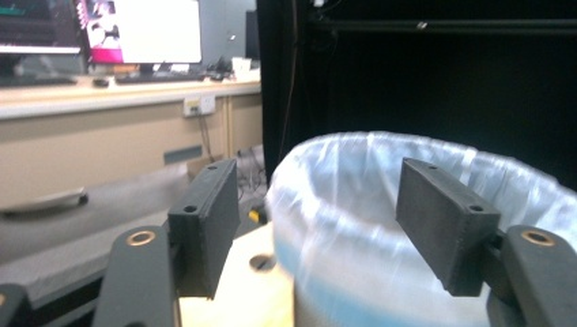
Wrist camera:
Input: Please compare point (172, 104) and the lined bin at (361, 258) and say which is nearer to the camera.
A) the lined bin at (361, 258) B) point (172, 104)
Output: A
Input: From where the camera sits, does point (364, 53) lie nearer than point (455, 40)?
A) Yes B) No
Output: B
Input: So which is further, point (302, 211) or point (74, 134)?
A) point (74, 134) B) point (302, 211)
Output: A
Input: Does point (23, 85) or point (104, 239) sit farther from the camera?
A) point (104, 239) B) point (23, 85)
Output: A
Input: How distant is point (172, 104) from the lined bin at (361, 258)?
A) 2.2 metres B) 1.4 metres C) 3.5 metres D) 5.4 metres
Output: B
